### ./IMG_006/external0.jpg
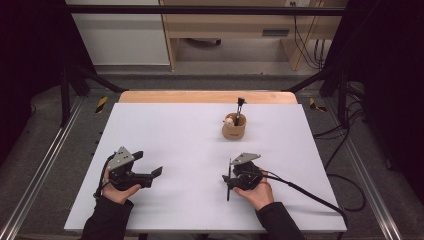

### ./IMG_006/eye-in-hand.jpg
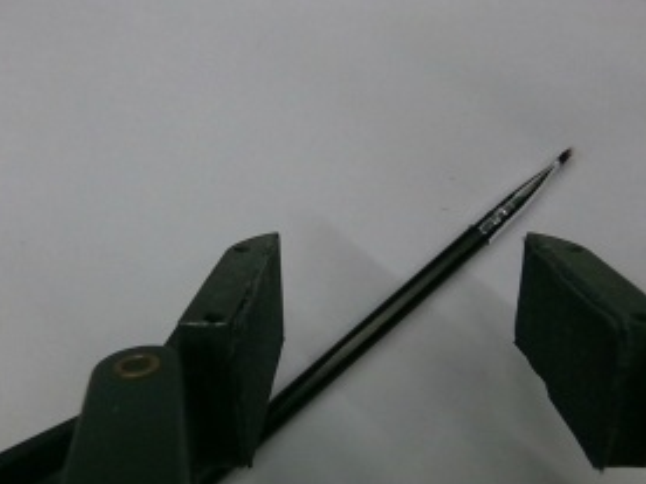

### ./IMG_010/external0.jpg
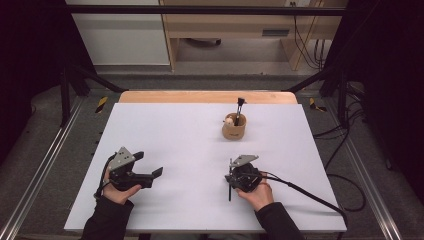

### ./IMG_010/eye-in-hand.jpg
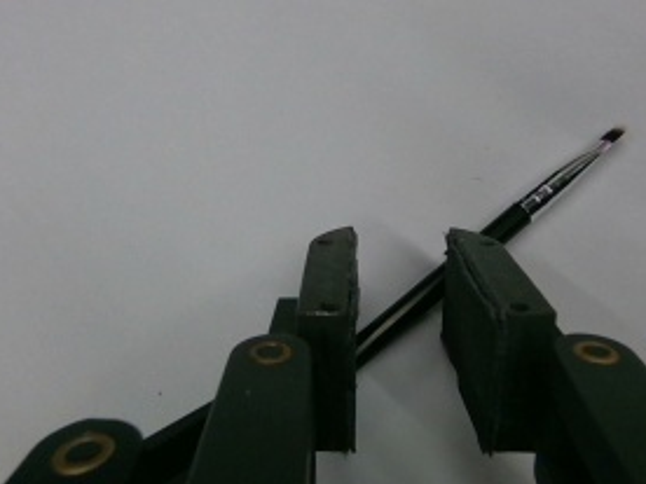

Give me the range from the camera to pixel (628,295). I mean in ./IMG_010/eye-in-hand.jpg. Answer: 10.7 cm
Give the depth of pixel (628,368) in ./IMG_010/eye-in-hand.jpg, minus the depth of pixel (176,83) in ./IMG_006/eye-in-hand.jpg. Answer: -8.9 cm
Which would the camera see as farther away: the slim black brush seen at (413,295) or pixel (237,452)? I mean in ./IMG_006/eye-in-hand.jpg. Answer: the slim black brush seen at (413,295)
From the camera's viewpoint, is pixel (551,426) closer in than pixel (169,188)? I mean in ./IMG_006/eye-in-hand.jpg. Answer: yes
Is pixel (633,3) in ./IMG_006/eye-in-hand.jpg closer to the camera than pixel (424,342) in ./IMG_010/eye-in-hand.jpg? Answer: no
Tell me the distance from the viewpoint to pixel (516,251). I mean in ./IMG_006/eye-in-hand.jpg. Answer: 12.0 cm
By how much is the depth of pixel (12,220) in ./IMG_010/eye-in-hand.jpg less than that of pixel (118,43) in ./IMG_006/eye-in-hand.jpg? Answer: 3.2 cm
